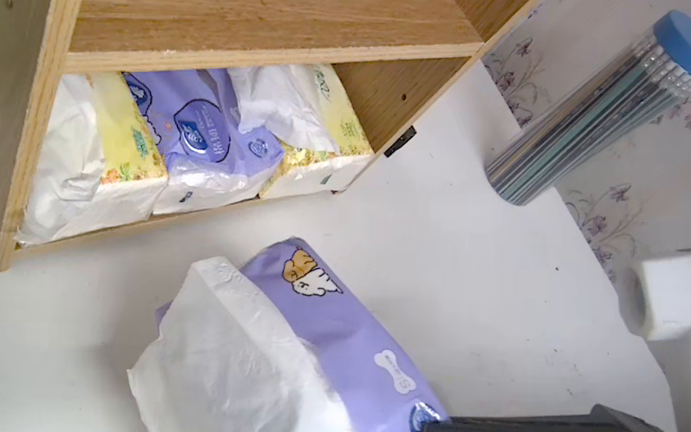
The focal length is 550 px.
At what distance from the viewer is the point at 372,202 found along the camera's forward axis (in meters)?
0.56

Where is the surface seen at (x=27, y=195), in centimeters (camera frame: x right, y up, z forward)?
(-16.2, 1.1, 25.3)

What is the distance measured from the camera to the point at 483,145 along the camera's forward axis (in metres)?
0.74

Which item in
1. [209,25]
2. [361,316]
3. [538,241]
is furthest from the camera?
[538,241]

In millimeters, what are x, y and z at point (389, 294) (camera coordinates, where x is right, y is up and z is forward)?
(32, -66, 506)

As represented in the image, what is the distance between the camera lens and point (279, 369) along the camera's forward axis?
0.757ft

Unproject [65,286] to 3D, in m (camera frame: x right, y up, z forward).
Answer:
(-0.180, -0.042, 0.322)

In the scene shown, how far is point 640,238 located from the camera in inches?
31.93

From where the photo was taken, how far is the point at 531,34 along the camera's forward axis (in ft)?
2.99

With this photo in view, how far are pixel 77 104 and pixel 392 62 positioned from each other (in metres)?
0.26

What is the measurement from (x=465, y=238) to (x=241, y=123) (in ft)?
1.04

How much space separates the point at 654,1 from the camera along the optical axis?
0.81m

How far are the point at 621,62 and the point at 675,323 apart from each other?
1.370 feet

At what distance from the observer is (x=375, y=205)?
55.5 centimetres

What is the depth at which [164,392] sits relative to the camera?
25.6 centimetres

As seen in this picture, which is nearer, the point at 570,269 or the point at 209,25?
the point at 209,25

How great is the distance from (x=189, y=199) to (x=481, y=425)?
8.48 inches

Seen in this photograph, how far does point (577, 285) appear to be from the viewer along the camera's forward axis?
2.283 feet

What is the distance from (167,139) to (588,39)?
2.229ft

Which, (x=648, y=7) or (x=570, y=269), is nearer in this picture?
(x=570, y=269)

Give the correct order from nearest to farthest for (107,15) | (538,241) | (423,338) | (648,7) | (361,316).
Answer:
(107,15) → (361,316) → (423,338) → (538,241) → (648,7)

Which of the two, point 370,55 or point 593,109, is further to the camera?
point 593,109

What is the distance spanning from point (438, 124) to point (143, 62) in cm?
51.2
